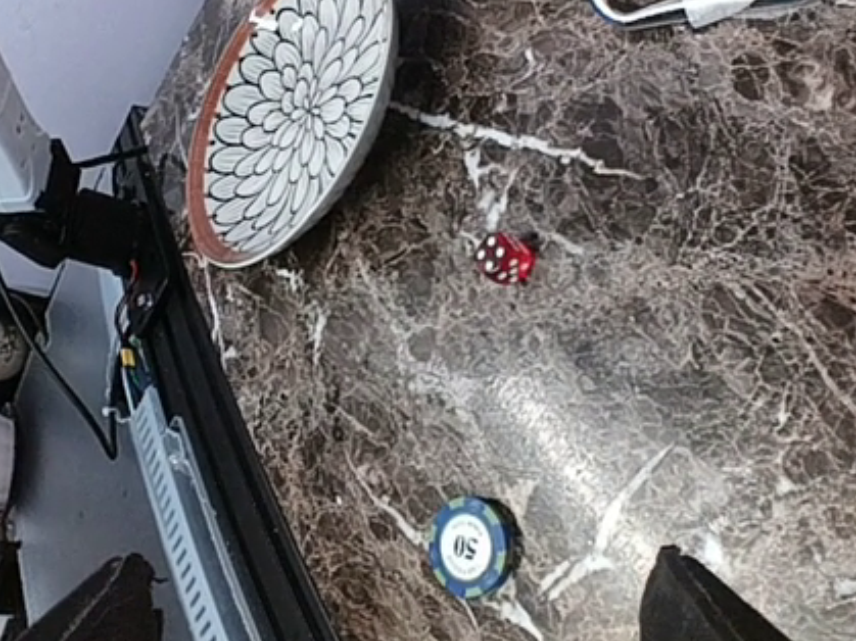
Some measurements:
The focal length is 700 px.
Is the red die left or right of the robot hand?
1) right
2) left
1

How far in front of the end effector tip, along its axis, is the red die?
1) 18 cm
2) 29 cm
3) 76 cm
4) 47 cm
1

